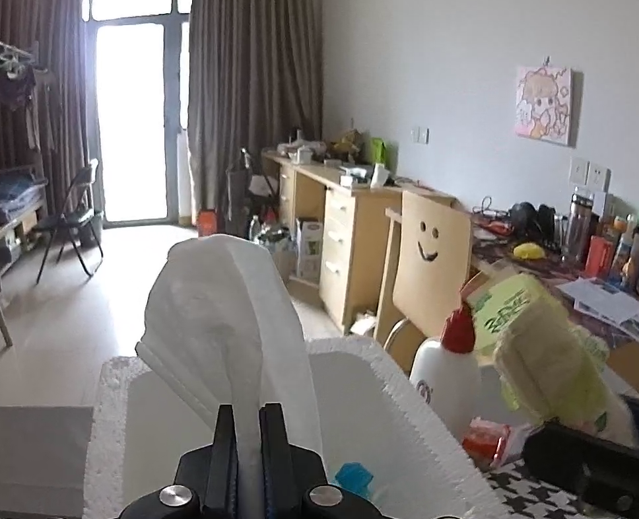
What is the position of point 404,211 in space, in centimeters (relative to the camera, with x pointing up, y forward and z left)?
(16.1, 133.2, -28.6)

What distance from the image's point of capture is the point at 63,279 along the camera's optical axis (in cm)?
232.3

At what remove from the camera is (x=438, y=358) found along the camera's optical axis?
294 mm

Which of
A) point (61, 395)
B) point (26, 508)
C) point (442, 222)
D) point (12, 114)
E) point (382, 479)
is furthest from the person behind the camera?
point (12, 114)

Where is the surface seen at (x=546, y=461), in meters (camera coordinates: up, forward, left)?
(-0.056, 0.097, -0.071)

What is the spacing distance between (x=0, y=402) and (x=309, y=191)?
82.00 inches

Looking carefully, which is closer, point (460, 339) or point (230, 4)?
point (460, 339)

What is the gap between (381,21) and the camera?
2399mm

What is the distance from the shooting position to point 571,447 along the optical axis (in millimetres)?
91

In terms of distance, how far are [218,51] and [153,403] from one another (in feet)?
11.767

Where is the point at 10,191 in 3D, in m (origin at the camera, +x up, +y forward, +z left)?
(0.595, 2.379, 2.257)

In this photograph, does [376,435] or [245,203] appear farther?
[245,203]

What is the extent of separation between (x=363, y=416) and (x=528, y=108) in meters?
1.615

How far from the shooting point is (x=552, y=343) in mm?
108

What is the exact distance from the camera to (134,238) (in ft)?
10.451

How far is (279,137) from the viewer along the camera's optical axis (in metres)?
3.598

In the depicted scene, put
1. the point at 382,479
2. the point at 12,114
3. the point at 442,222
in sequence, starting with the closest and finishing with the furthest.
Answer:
the point at 382,479
the point at 442,222
the point at 12,114

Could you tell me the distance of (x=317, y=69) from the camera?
3479mm

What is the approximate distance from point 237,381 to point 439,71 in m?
2.217

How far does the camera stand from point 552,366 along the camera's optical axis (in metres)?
0.106

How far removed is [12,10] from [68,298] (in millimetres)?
2743

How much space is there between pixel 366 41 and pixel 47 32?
8.574 ft

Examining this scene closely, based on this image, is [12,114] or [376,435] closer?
[376,435]
